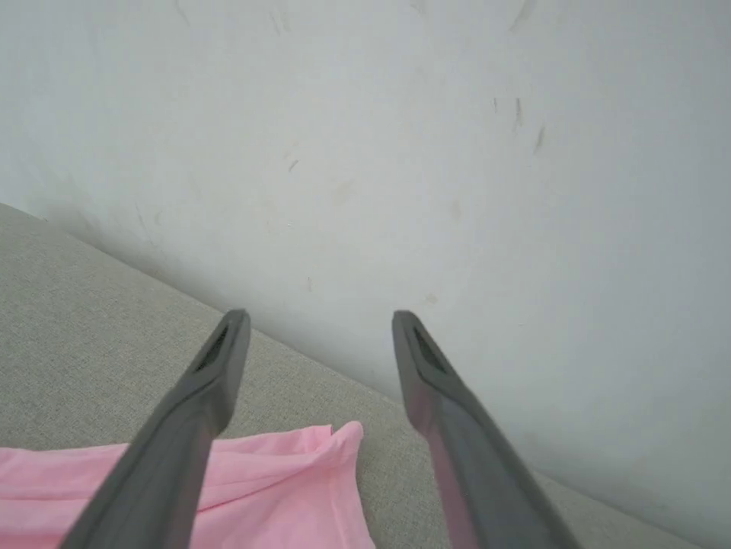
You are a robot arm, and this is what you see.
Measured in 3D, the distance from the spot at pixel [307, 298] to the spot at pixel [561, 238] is 25 cm.
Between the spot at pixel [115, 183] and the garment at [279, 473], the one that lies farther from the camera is the spot at pixel [115, 183].
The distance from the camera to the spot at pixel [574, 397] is 32 cm.
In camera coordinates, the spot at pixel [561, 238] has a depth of 27 cm.
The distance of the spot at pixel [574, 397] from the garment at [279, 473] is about 25 cm.
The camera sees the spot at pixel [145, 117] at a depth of 39 cm.
